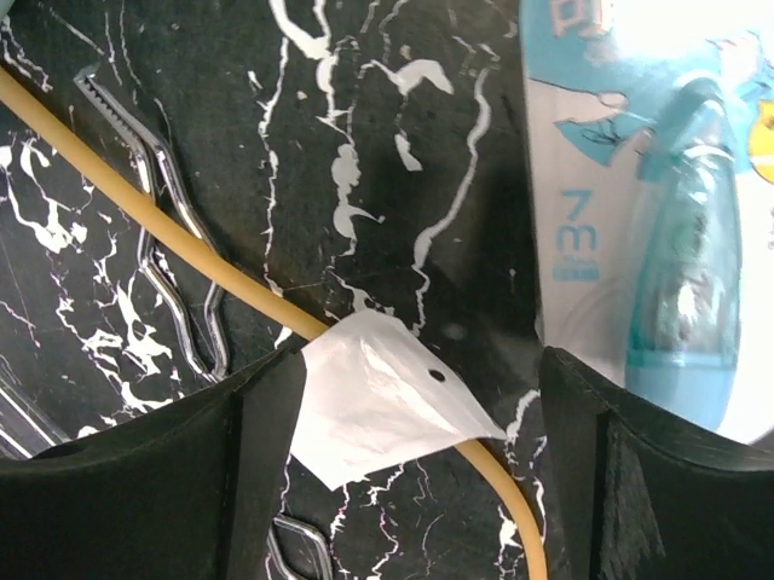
Imagine someone sliding the blue tape dispenser @ (681, 206) over to the amber tubing @ (174, 230). Right or left, in the image? Answer: Left.
The white packet @ (373, 406) is where the blue tape dispenser @ (681, 206) has to end up. Which way does it move, left or right? Answer: Left.
Should the blue tape dispenser @ (681, 206) go down or up in the frame in order to reach the white packet @ (373, 406)? Answer: Down.
Is 70 mm forward too far, in the sense that the gripper's fingertips would go past the amber tubing @ (174, 230)? Reply YES or NO. Answer: YES.
Vertical direction only, in the image: which way is the white packet @ (373, 406) from the amber tubing @ (174, 230), up or down? Answer: Down.
